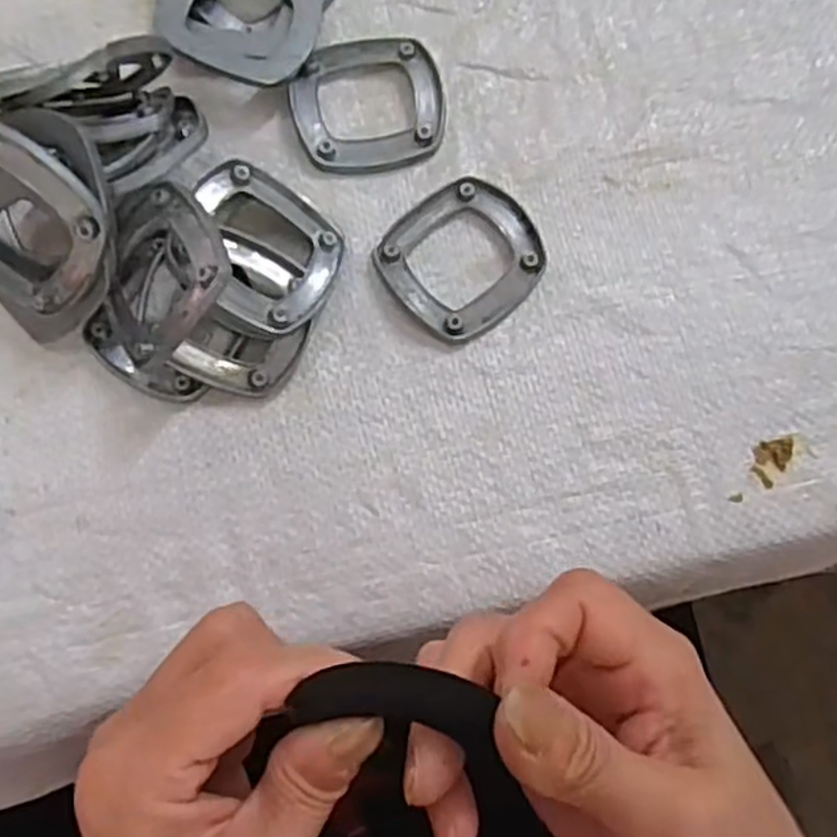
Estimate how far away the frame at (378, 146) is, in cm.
34.5
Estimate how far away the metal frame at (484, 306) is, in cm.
33.4
